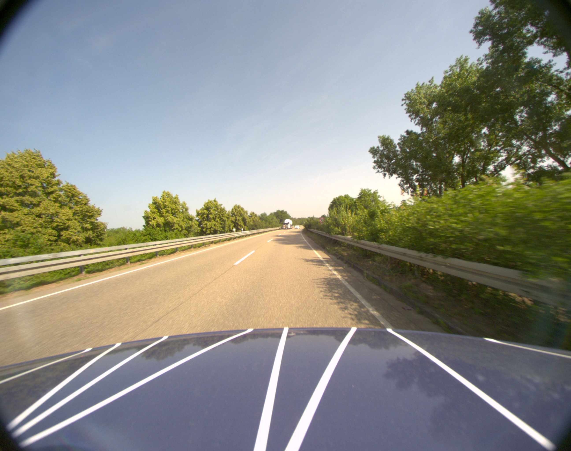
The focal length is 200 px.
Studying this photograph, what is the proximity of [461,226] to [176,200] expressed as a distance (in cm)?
3333

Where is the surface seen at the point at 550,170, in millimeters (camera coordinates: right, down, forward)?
(20590, -4424, 15627)

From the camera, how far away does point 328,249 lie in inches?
459

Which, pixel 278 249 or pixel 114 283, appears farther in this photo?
pixel 278 249

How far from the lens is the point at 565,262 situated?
86.2 inches

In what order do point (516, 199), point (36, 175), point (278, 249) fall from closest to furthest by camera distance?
1. point (516, 199)
2. point (278, 249)
3. point (36, 175)

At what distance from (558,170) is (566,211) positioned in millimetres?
22882

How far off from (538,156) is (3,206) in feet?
141

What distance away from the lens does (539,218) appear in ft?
7.57

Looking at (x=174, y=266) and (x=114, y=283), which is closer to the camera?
(x=114, y=283)

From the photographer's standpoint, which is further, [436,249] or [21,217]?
[21,217]

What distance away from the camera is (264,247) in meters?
15.1

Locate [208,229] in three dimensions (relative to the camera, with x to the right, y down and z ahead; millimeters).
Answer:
(-16301, 353, 41825)

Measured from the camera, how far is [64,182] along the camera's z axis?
16.0 metres

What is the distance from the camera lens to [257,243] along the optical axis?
61.0ft

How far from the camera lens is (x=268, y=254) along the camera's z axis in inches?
451

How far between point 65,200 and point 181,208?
14407 millimetres

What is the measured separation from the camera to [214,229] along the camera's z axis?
41839 mm

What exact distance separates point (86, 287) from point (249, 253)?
23.5 ft

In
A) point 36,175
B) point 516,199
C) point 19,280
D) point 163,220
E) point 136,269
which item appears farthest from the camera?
point 163,220

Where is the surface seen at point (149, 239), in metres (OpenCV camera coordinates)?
(-12.93, 1.11, 18.89)

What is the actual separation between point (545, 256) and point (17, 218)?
2407 cm

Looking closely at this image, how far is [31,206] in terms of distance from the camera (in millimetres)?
15117
